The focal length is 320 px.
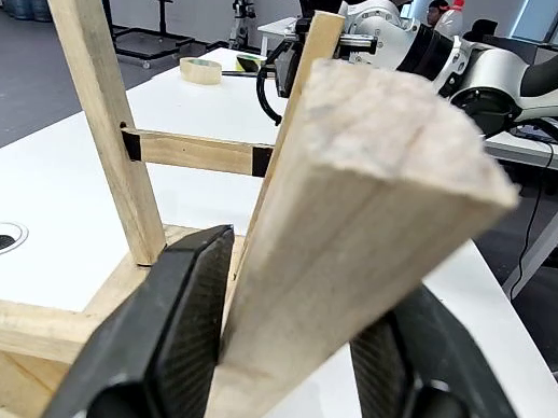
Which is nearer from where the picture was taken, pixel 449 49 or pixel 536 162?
pixel 449 49

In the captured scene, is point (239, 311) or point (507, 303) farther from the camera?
point (507, 303)

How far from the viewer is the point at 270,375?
7.9 cm

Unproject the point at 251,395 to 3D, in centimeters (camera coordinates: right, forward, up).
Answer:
(-0.8, 9.0, -5.2)

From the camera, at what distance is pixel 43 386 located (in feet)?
0.526

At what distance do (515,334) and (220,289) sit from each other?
1.248ft

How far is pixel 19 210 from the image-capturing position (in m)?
0.387

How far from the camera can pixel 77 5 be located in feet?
0.643

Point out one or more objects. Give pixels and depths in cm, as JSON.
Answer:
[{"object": "thin crossbar", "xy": [191, 152], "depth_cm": 25.8}]

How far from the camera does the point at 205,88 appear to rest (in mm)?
918

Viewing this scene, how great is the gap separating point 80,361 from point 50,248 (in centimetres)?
35.5

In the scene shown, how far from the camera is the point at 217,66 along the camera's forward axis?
0.930m

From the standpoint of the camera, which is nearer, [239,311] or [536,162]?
[239,311]

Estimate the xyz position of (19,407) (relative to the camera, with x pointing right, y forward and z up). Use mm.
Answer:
(-130, 165, -100)

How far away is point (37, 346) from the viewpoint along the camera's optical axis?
0.397 feet

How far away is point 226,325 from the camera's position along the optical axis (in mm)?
74

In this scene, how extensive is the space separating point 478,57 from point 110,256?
1.502ft

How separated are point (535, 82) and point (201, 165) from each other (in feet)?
1.148
